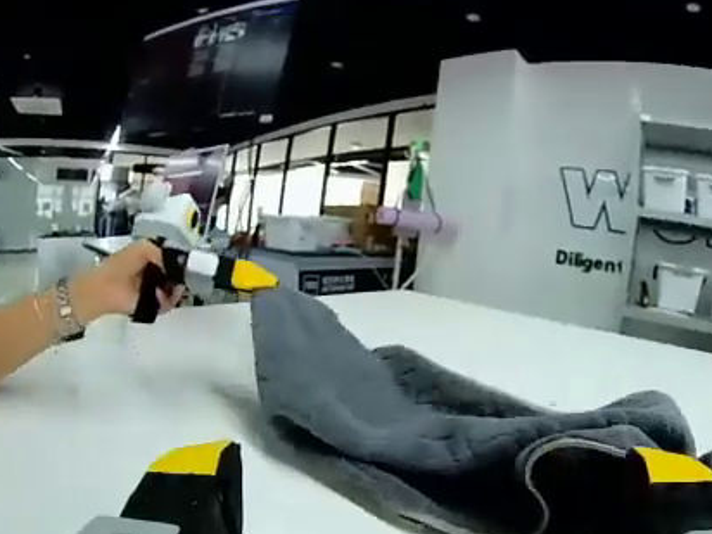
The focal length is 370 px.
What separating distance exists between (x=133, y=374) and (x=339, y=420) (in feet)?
0.98

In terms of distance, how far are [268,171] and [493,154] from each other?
13.849ft

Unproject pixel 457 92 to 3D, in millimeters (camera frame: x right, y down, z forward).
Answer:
(807, -1515, 2810)

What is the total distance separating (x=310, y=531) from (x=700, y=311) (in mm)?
2672

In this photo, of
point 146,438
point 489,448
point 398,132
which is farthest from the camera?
point 398,132

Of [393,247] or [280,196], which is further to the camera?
[280,196]

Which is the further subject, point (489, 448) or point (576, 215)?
point (576, 215)

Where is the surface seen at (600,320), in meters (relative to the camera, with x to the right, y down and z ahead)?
(1.700, 0.369, 2.139)

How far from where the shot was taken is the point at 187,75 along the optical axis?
82.4cm

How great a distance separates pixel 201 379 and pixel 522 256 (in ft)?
8.45

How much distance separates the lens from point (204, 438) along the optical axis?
11.59 inches

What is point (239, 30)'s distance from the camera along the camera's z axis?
2.520 feet

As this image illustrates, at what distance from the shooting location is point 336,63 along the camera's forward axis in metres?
3.23

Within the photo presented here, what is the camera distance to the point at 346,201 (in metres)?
4.71

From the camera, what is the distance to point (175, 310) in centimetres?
73.8

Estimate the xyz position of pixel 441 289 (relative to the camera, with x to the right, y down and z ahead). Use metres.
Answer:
(0.697, 0.184, 2.933)

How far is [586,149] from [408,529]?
278.7 cm

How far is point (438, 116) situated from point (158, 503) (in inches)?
128.64

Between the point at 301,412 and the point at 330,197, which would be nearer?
the point at 301,412

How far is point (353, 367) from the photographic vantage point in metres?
0.34

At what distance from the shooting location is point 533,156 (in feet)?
8.12

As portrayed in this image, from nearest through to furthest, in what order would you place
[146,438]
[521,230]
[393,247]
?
[146,438] → [521,230] → [393,247]

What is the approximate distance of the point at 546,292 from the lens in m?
2.42
